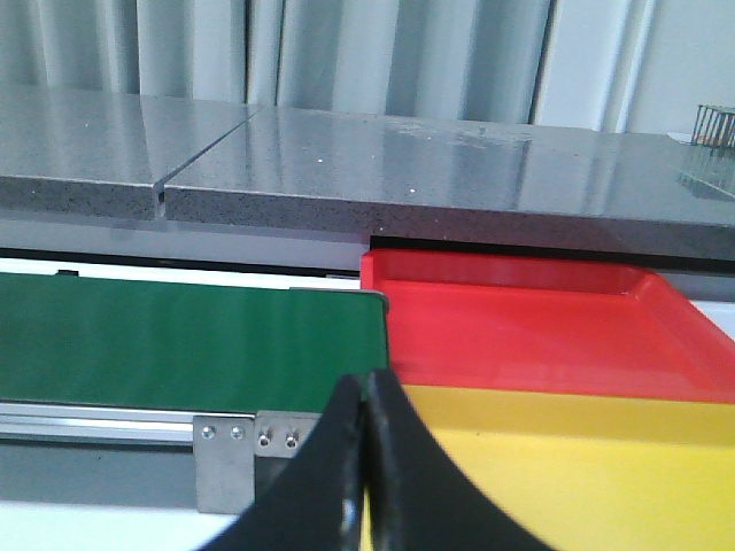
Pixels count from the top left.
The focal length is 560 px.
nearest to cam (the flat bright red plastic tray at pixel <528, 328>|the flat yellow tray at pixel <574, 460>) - The flat yellow tray
